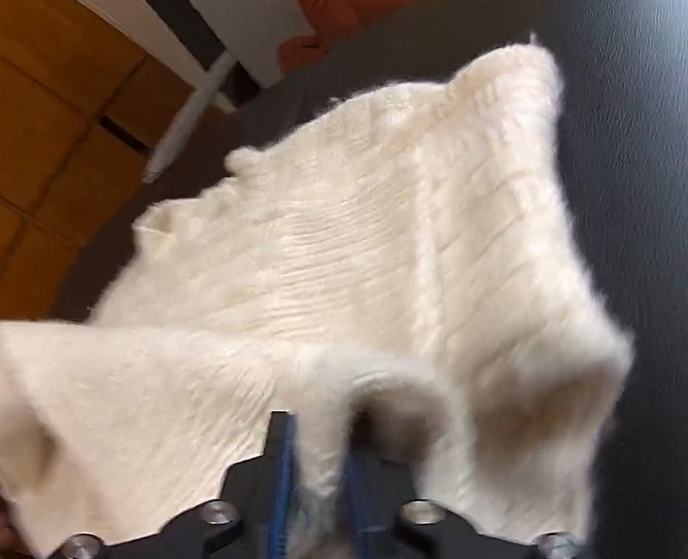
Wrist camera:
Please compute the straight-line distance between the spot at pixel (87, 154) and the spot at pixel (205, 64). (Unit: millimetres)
About 468 mm.
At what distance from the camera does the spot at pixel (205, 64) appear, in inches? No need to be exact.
About 47 in.
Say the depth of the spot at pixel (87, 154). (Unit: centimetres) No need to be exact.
About 122 cm.
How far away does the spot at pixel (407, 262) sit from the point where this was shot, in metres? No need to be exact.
About 0.16 m.
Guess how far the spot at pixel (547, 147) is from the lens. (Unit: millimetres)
About 141 mm.
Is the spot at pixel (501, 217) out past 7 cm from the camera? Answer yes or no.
Yes.
